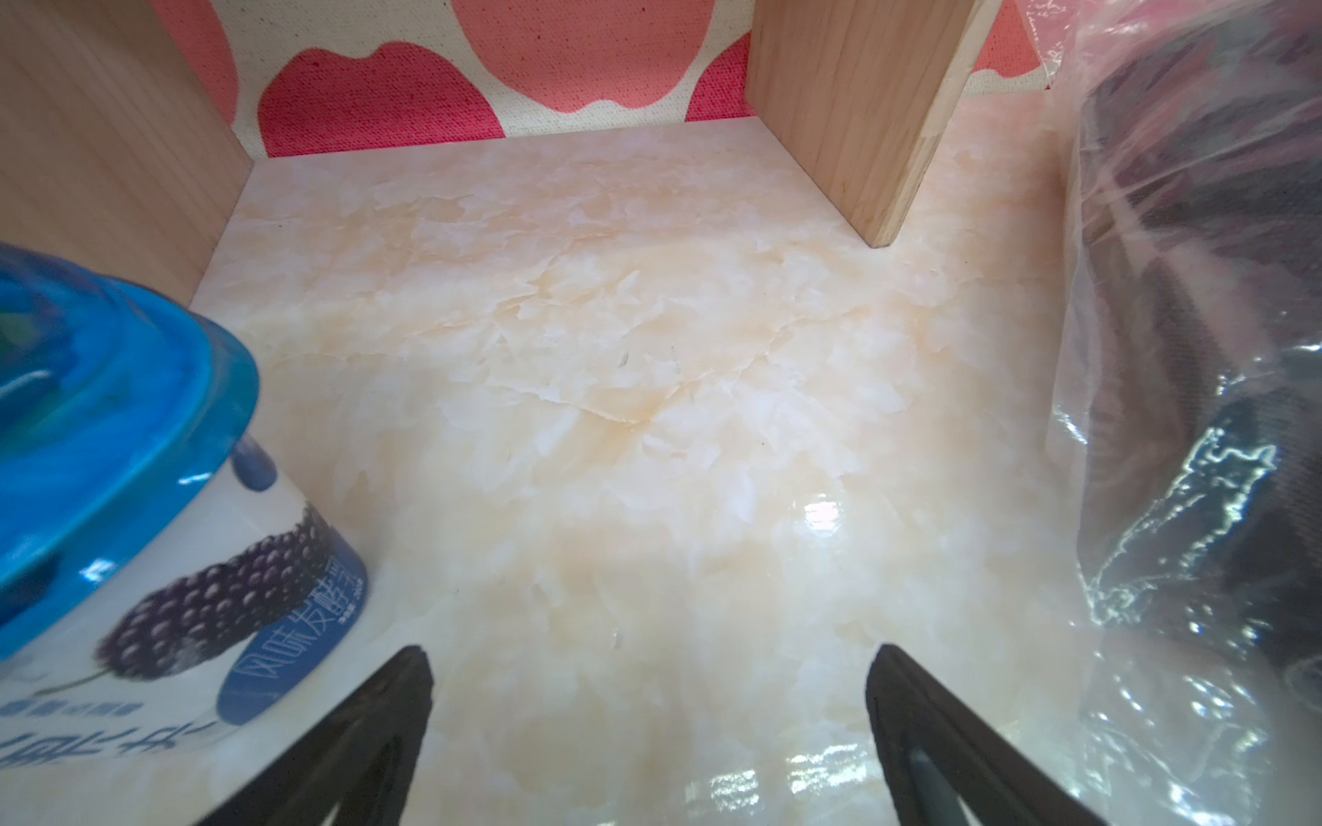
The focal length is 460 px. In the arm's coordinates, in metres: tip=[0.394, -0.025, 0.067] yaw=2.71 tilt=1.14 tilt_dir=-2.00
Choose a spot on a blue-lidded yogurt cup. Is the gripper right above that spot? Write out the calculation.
Blue-lidded yogurt cup: pixel (144, 500)
Going straight down, the gripper lands at: (657, 708)
Error right in the image ~ -0.089 m
Error up in the image ~ 0.019 m
Image right, in the arm's axes = (cos(yaw), sin(yaw)) = (cos(2.71), sin(2.71)) = (-0.908, 0.418)
Image up, in the arm's axes = (-sin(yaw), cos(yaw)) = (-0.418, -0.908)
Move = error right * image right + error up * image up = -0.089 * (-0.908, 0.418) + 0.019 * (-0.418, -0.908) = (0.073, -0.054) m
Target = tip + move = (0.394, -0.025) + (0.073, -0.054) = (0.467, -0.079) m
Length of the move = sqrt(0.073**2 + (-0.054)**2) = 0.091 m
Lined up (within 0.02 m)? 0.091 >= 0.02, so no
